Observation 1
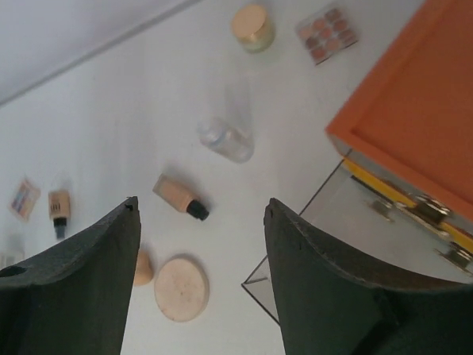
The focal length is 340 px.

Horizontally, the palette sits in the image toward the right.
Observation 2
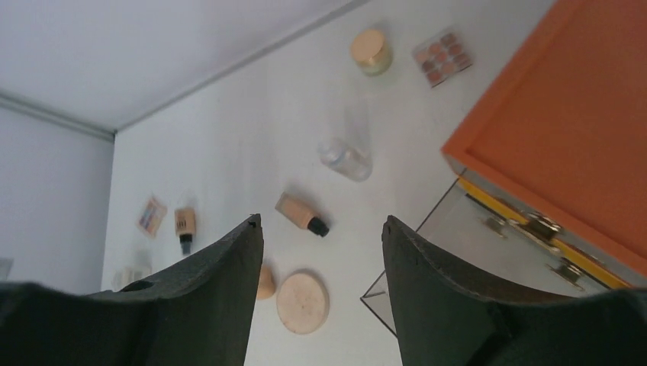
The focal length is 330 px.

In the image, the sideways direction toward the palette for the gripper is right.
